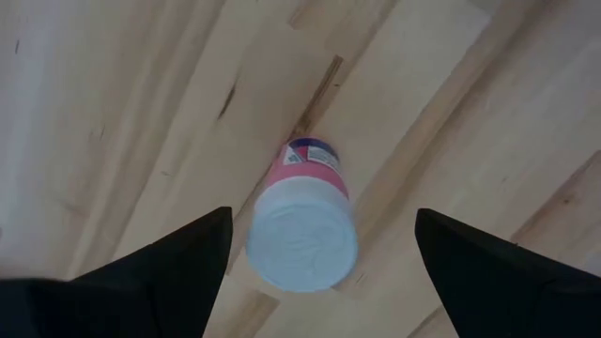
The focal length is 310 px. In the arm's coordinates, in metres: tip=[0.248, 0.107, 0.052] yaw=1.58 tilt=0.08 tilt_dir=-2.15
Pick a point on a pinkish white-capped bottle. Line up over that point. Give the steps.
Pinkish white-capped bottle: pixel (302, 234)
Going straight down, the gripper lands at: (330, 225)
Gap right in the image ≈ -0.009 m
Gap up in the image ≈ 0.002 m
Image right, in the arm's axes = (cos(yaw), sin(yaw)) = (cos(1.58), sin(1.58)) = (-0.009, 1.000)
Image up, in the arm's axes = (-sin(yaw), cos(yaw)) = (-1.000, -0.009)
Move = gap right · image right + gap up · image up = -0.009 · (-0.009, 1.000) + 0.002 · (-1.000, -0.009) = (-0.002, -0.009) m
Goal = tip + move = (0.248, 0.107) + (-0.002, -0.009) = (0.246, 0.098) m
Distance to move = √((-0.002)² + (-0.009)²) = 0.009 m
Lined up to begin with (within 0.02 m)? 0.009 < 0.02, so yes
